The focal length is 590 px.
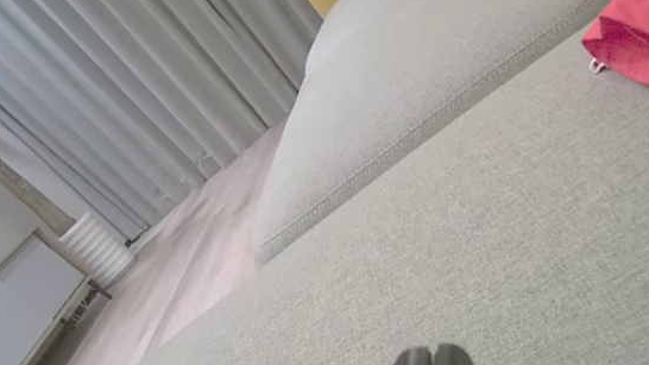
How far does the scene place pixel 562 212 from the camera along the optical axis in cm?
24.4

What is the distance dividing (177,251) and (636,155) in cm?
290.0

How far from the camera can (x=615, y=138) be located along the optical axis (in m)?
0.262

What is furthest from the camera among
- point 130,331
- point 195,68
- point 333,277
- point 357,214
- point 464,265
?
point 195,68

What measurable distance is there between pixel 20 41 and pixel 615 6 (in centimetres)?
426.7

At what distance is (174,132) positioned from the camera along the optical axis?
4164 millimetres

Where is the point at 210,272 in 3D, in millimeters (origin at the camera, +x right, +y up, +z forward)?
(-425, -343, 2287)

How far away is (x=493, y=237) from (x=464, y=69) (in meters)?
0.439

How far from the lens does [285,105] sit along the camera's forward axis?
158.42 inches

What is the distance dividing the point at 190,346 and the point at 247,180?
2767 millimetres

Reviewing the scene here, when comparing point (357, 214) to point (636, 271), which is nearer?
point (636, 271)

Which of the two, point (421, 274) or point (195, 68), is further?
point (195, 68)

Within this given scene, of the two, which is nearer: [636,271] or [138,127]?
[636,271]

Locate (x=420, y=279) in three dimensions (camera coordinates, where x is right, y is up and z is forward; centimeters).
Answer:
(4.6, -4.6, 28.0)

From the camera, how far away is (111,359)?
2.331 meters

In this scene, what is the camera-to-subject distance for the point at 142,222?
4399mm

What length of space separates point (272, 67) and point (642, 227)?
385.2 cm

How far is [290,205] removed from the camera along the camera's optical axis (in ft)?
2.456

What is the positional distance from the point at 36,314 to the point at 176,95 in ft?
5.656

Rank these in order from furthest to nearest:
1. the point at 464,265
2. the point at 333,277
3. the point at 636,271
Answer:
the point at 333,277 → the point at 464,265 → the point at 636,271

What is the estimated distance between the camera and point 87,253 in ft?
11.447

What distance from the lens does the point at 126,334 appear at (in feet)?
8.036

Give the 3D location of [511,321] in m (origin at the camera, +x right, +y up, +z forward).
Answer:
(0.071, -0.052, 0.212)
